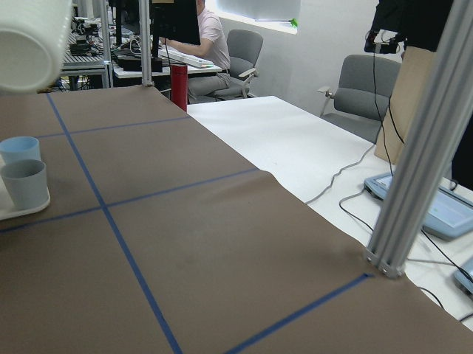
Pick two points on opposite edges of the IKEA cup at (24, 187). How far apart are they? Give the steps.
Actual size ≈ 9.7 cm
Edges: (21, 160), (27, 209)
Size in the image = sqrt((27 - 21)^2 + (209 - 160)^2) = 49 px
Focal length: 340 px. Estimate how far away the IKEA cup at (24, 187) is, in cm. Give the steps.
Distance from the camera = focal length * actual size / size in the image = 340 * 9.7 / 49 = 67.3 cm
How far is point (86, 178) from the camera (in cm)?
79.3
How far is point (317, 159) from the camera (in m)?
1.231
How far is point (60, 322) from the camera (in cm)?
47.1
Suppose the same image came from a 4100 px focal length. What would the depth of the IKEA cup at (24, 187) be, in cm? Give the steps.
Distance from the camera = focal length * actual size / size in the image = 4100 * 9.7 / 49 = 811.6 cm
